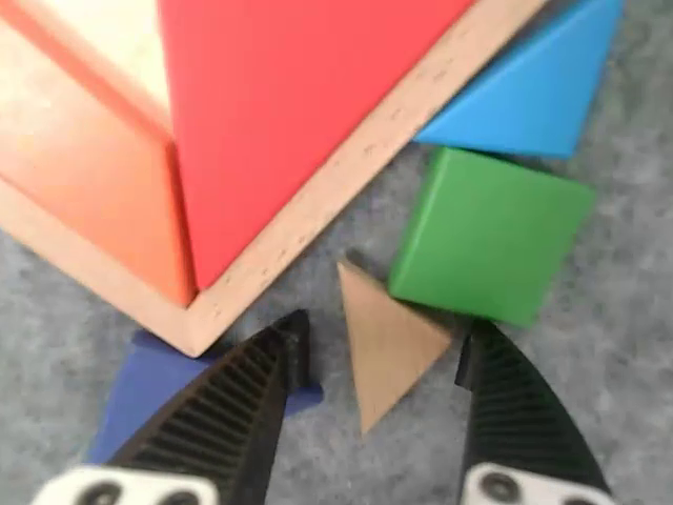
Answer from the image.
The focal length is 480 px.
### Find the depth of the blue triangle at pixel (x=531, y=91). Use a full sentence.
In this image, the depth of the blue triangle at pixel (x=531, y=91) is roughly 9.8 cm.

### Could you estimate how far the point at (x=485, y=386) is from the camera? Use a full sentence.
The point at (x=485, y=386) is at a depth of 9.8 cm.

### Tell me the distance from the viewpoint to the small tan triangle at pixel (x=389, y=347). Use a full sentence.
The distance between the camera and the small tan triangle at pixel (x=389, y=347) comes out to 11.8 cm.

